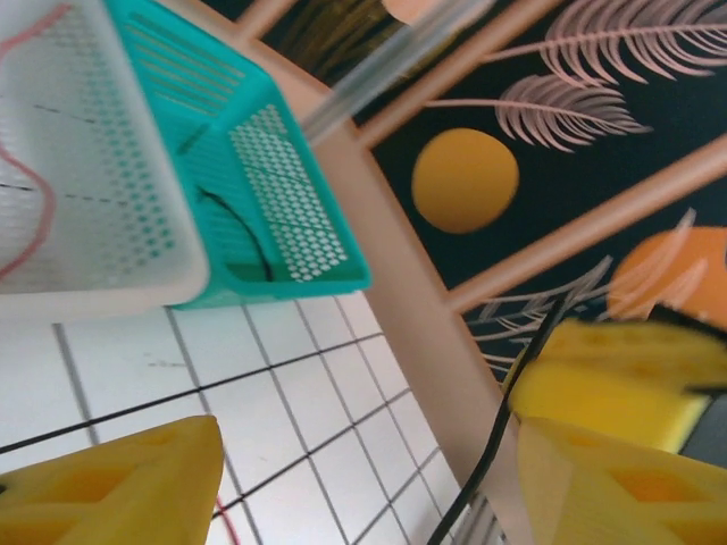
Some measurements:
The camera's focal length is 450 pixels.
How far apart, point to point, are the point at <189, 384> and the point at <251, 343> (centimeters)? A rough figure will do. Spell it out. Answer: Ten centimetres.
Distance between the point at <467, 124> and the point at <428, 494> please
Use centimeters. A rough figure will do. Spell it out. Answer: Fifty-eight centimetres.
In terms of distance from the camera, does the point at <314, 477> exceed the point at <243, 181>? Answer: Nope.
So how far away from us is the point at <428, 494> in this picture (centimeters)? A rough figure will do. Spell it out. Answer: Sixty-one centimetres.
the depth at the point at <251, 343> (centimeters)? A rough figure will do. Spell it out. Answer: Forty-nine centimetres.
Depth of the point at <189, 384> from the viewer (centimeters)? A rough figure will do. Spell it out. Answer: Forty centimetres.
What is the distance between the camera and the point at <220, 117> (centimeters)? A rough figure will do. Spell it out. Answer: Sixty-three centimetres.
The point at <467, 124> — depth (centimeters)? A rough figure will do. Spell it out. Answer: Seventy-six centimetres.
